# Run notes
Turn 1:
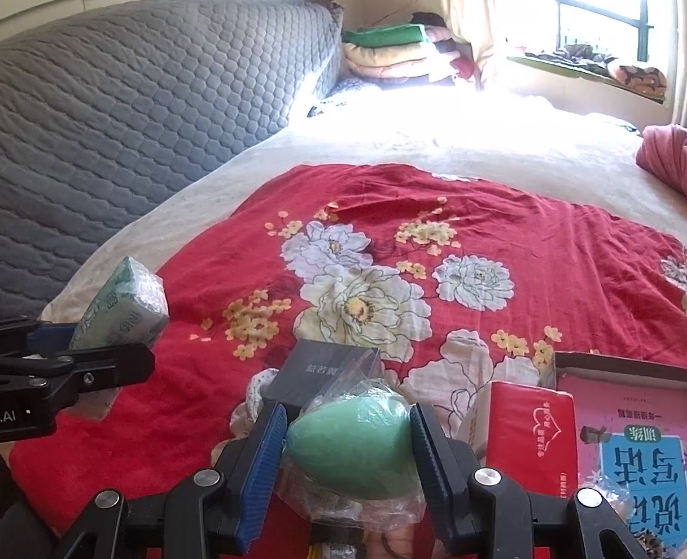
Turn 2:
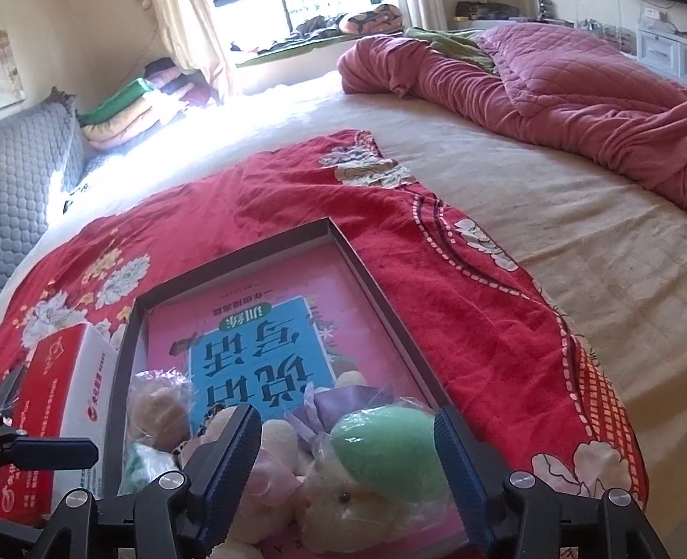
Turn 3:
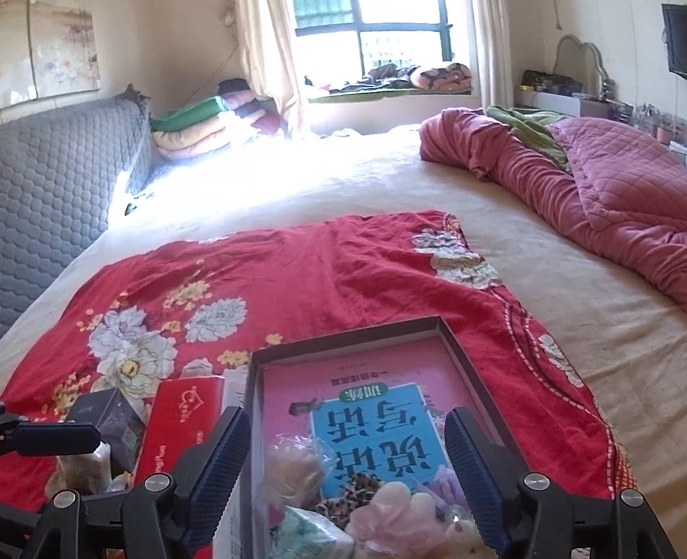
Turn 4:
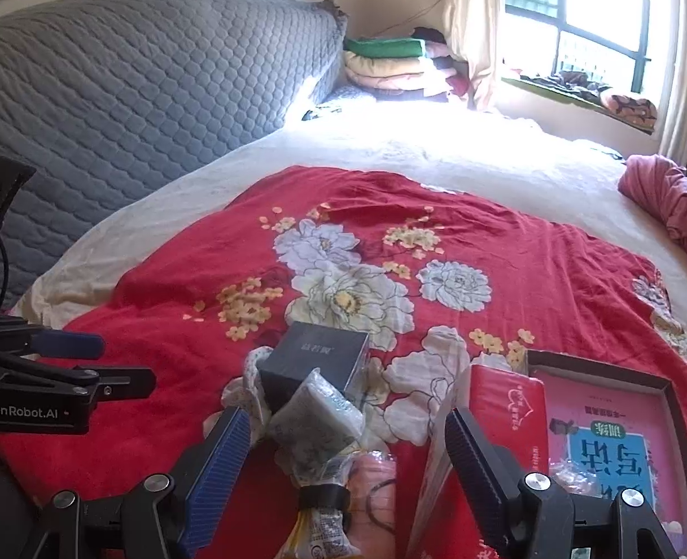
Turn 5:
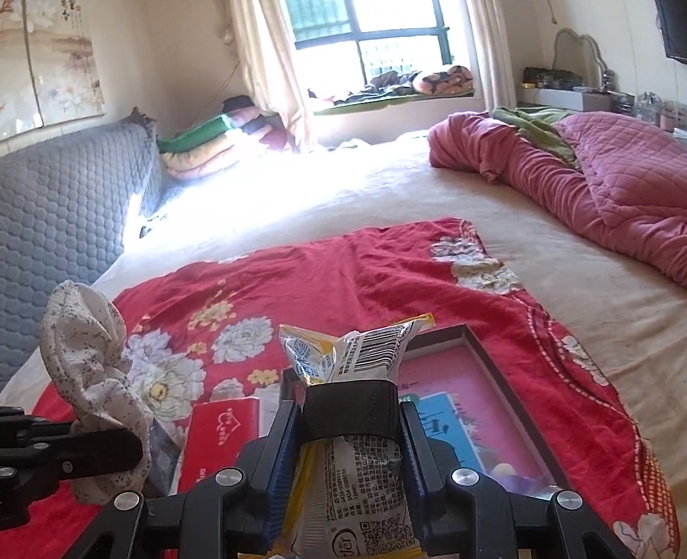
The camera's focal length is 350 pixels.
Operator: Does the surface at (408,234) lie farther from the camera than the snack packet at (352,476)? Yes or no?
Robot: yes
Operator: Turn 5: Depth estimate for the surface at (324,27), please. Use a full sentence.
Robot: The distance between the camera and the surface at (324,27) comes out to 281.9 centimetres.
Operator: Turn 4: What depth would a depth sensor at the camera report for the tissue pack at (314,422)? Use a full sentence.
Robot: Relative to the camera, the tissue pack at (314,422) sits at a depth of 22.6 centimetres.
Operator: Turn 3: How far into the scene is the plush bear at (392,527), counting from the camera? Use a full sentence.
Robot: The distance between the lens and the plush bear at (392,527) is 17.1 centimetres.
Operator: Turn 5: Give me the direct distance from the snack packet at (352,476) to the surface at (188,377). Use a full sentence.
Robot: Between the snack packet at (352,476) and the surface at (188,377), the distance is 43.9 centimetres.
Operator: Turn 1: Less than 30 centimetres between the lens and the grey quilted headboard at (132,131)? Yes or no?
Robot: no
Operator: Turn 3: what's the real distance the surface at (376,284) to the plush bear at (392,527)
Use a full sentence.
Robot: The Euclidean distance from the surface at (376,284) to the plush bear at (392,527) measures 35.2 centimetres.
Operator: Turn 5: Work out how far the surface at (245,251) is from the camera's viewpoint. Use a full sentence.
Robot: In camera coordinates, the surface at (245,251) has a depth of 81.2 centimetres.
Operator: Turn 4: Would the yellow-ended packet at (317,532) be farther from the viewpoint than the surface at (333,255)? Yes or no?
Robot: no
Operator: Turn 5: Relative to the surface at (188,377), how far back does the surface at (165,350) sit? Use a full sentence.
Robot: The distance from the camera to the surface at (165,350) minus the distance to the surface at (188,377) comes out to 7.9 centimetres.
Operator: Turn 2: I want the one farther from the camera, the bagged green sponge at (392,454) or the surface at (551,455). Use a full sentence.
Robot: In terms of distance to the camera, between the bagged green sponge at (392,454) and the surface at (551,455) the larger belongs to the surface at (551,455).
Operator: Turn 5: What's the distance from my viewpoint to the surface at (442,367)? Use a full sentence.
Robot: The surface at (442,367) sits 36.9 centimetres from the camera.
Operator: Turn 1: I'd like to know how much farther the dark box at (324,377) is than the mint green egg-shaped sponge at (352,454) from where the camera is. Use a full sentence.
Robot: Along the depth axis, the dark box at (324,377) lies beyond the mint green egg-shaped sponge at (352,454) by 15.2 centimetres.
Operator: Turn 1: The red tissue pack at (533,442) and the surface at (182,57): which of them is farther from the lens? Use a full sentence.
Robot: Of the red tissue pack at (533,442) and the surface at (182,57), the camera is farther from the surface at (182,57).
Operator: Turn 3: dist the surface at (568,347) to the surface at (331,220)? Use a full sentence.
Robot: The distance of the surface at (568,347) from the surface at (331,220) is about 52.0 centimetres.
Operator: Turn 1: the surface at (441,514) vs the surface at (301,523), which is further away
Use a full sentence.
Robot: As for the surface at (441,514) and the surface at (301,523), the farther away is the surface at (301,523).
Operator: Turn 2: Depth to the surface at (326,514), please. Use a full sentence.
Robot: Relative to the camera, the surface at (326,514) sits at a depth of 13.0 centimetres.
